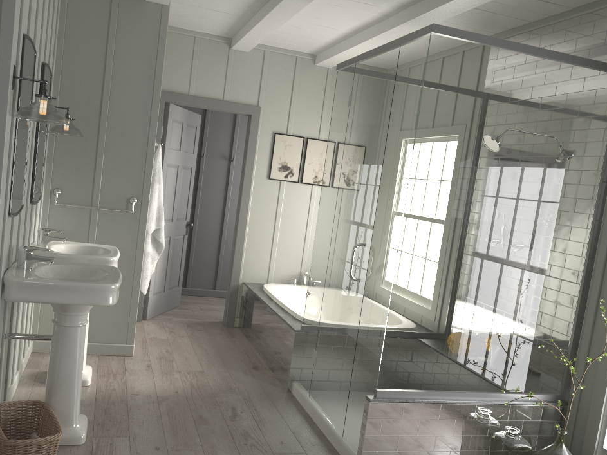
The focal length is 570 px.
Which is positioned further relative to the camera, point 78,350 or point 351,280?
point 351,280

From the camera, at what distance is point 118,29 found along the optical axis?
4.09m

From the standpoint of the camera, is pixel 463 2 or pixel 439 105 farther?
pixel 463 2

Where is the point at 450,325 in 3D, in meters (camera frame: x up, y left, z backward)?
(-0.52, -0.78, -3.09)

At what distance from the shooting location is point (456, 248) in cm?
304

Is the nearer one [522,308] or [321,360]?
[522,308]

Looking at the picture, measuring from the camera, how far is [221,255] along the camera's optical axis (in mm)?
6891

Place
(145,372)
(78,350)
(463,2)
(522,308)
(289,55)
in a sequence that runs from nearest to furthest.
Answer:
(78,350)
(522,308)
(463,2)
(145,372)
(289,55)

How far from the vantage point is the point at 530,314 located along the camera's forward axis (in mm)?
3242

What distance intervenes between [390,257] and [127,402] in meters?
1.91

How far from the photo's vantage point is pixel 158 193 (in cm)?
441

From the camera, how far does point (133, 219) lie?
4.28 metres

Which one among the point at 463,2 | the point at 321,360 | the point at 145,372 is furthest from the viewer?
the point at 145,372

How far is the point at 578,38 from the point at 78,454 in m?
3.71

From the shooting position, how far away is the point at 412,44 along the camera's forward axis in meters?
3.01

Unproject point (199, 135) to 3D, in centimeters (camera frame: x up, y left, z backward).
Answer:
(108, 122, -666)

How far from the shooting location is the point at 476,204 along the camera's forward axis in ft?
10.0

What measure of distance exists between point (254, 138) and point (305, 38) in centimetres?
104

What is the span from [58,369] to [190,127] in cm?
346

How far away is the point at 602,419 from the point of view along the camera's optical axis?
312 centimetres

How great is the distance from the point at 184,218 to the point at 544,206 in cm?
384

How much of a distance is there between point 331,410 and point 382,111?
182 cm

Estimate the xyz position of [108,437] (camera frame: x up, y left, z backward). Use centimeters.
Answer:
(-115, 107, -304)
